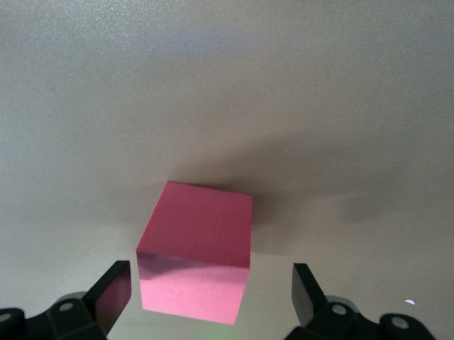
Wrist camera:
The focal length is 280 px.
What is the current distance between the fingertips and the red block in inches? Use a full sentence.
From the fingertips, the distance to the red block comes to 1.2 inches.
